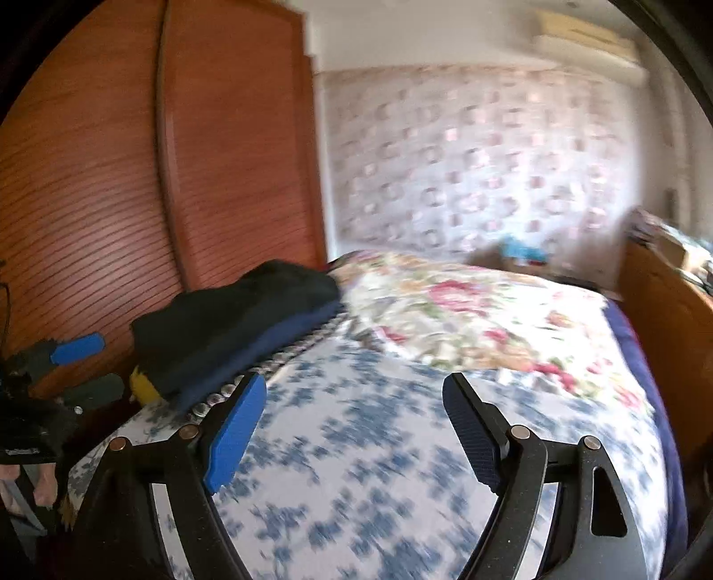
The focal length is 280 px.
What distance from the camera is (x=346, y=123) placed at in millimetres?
1732

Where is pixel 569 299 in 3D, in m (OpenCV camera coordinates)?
(0.878, -0.026, 0.892)

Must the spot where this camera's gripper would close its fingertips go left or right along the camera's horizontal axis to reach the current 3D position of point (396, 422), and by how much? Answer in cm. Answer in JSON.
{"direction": "right", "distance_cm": 3.6}

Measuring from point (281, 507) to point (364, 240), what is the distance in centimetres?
208.2

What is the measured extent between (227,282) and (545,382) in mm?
1000

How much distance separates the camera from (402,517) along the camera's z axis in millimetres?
153

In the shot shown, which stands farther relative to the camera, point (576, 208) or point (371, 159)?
point (371, 159)

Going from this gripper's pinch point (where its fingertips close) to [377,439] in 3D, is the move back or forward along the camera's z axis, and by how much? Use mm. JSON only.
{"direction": "forward", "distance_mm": 88}

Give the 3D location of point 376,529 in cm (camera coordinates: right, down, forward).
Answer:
(1.5, 15.5, 14.6)

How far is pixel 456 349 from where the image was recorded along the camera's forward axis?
2.282 feet

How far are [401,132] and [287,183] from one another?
3.478 ft

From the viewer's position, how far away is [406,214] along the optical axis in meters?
1.890

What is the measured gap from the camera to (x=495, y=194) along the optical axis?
5.100 ft

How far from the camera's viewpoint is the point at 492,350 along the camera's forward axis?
675 millimetres

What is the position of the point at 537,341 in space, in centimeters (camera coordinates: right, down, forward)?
(54.0, 10.6, 69.1)

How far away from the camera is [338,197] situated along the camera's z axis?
206.4cm

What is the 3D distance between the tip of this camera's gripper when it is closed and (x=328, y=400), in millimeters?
144

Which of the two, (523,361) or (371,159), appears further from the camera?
(371,159)

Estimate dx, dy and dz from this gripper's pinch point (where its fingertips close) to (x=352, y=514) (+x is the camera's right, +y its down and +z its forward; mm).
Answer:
(-3, 112, 28)

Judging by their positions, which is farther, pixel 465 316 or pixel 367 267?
pixel 367 267

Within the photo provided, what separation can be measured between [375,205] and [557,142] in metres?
1.410

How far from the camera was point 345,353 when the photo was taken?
0.321m

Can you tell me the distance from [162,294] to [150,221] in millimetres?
216

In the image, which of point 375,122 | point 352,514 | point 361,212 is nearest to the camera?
point 352,514

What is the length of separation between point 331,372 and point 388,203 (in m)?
1.828

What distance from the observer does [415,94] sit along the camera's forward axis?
1.430m

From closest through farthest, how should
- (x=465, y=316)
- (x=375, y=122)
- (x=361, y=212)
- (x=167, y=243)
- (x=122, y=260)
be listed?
1. (x=122, y=260)
2. (x=167, y=243)
3. (x=465, y=316)
4. (x=375, y=122)
5. (x=361, y=212)
